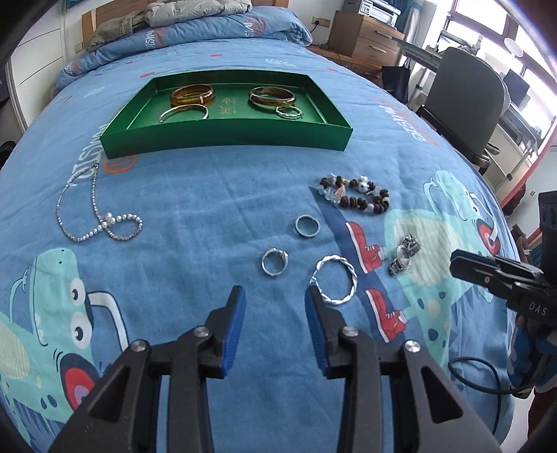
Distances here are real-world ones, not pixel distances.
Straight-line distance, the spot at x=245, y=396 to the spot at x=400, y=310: 0.142 meters.
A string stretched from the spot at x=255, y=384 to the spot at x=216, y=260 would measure 0.094 meters.
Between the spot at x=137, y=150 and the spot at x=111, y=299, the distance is 0.165 meters.
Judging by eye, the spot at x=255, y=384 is 0.117 meters from the camera.
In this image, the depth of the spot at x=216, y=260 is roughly 0.154 meters.
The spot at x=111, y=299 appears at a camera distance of 0.126 meters.
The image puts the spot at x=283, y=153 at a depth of 0.222 meters.
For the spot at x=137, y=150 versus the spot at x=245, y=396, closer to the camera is the spot at x=245, y=396.
